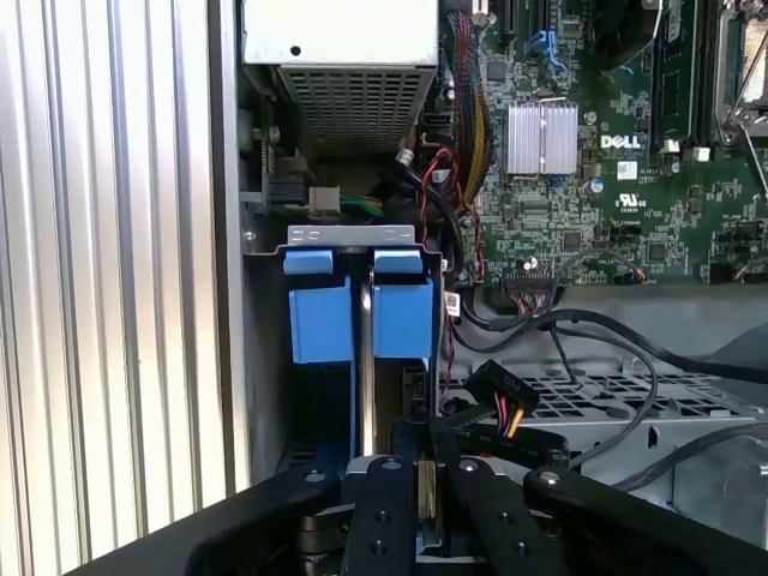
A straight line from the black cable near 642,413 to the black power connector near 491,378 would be 11.7 centimetres long.
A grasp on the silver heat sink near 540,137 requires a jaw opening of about 4.5 centimetres.
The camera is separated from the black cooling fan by 24.5 centimetres.
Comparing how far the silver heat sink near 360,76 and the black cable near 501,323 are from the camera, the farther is the black cable.
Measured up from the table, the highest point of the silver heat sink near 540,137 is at 2.1 centimetres.
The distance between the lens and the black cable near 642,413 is 23.5 centimetres.
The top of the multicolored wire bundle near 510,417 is 16.2 centimetres above the table.
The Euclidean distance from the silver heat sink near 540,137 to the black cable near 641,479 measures 20.1 centimetres.
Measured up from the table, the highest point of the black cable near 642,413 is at 10.2 centimetres.
